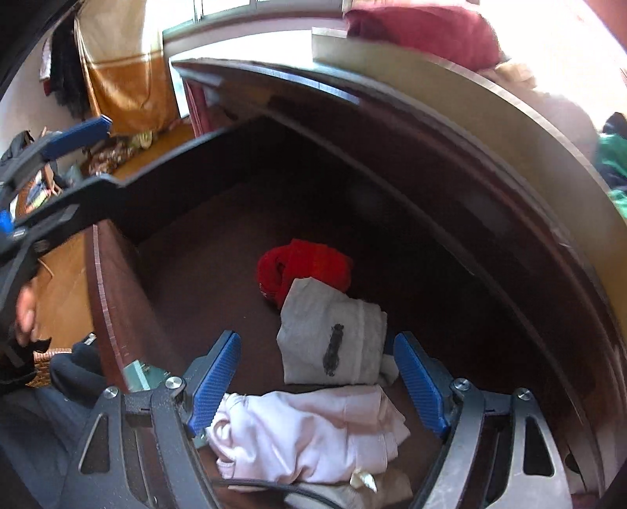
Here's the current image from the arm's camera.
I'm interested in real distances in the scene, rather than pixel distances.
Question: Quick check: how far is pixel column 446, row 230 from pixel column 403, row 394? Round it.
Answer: 12 cm

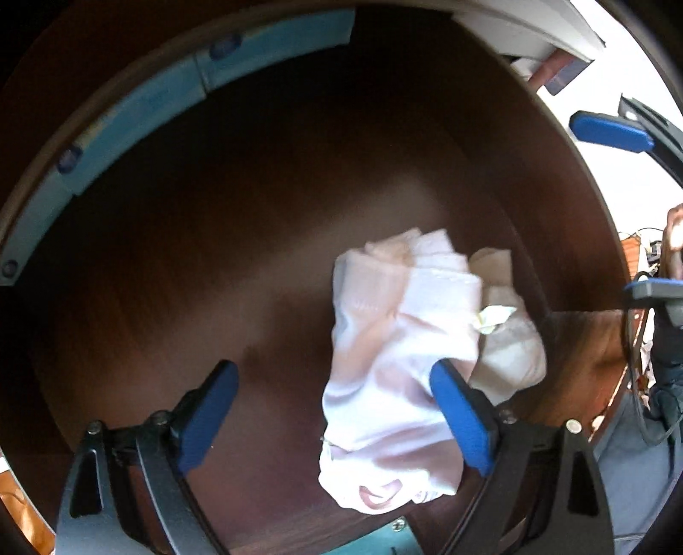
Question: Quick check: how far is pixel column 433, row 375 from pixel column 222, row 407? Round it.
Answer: 9 cm

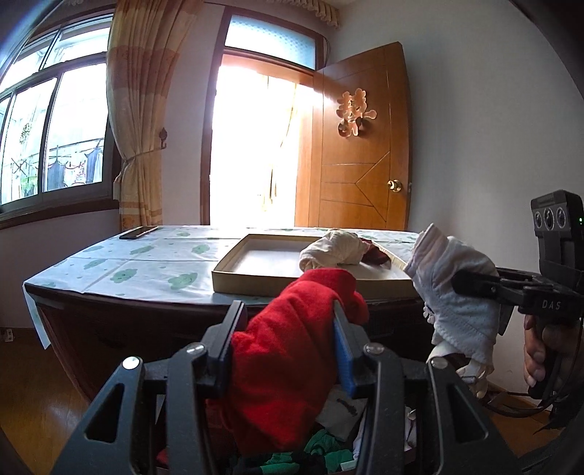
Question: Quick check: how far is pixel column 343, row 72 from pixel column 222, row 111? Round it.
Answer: 187 cm

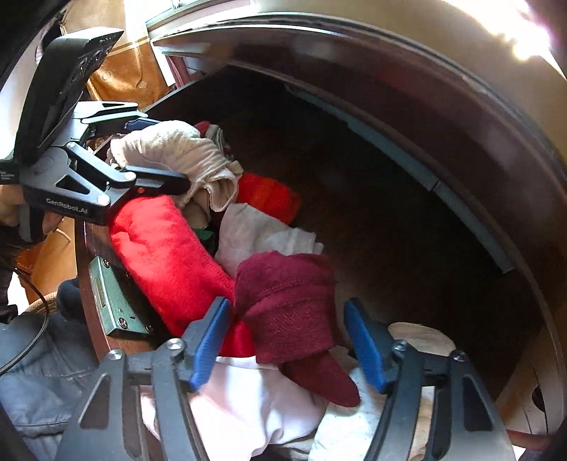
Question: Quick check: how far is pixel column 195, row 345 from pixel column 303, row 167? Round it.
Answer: 18 cm

